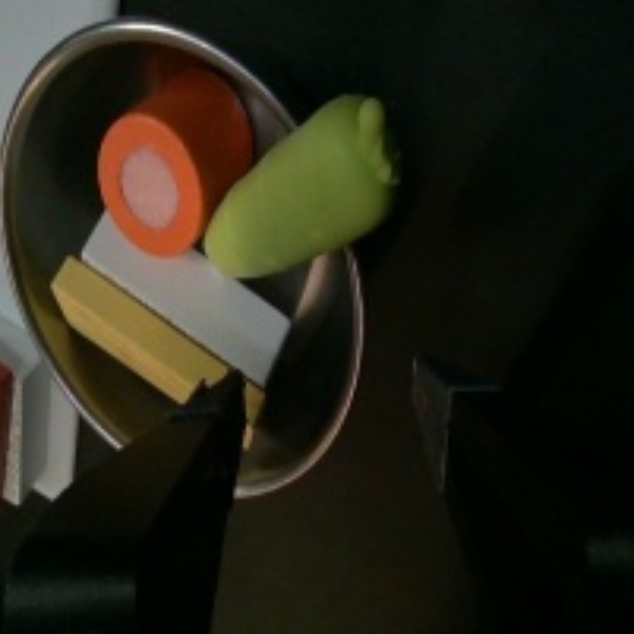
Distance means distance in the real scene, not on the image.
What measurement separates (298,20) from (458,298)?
8.8 cm

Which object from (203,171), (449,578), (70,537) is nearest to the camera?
(70,537)

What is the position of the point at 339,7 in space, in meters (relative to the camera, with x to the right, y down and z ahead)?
(0.007, -0.070, 0.151)

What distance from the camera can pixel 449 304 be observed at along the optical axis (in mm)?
178

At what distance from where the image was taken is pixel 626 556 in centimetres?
7.1

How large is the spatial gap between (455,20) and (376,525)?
16.2 cm

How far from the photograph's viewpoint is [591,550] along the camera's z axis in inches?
2.79

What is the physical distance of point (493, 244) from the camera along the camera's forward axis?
0.17 metres

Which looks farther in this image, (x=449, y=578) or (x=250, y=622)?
(x=250, y=622)

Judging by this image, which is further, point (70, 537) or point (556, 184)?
point (556, 184)

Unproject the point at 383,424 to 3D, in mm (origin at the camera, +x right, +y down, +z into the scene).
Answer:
(27, 33, 205)

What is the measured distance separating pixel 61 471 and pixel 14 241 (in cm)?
15.4

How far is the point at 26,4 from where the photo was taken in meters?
0.17

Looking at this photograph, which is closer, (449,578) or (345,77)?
(345,77)

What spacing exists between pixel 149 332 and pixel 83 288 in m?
0.02

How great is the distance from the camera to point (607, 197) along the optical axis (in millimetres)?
151

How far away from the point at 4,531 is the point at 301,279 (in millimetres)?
274

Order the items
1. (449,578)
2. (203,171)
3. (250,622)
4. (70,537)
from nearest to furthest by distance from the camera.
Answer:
(70,537) < (203,171) < (449,578) < (250,622)

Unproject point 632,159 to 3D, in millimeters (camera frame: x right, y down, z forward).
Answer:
(92, -34, 147)

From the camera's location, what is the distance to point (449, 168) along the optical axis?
6.33 inches

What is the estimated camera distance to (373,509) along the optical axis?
22.6 centimetres

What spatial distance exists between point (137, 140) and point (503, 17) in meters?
0.11

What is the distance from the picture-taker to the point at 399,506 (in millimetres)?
221
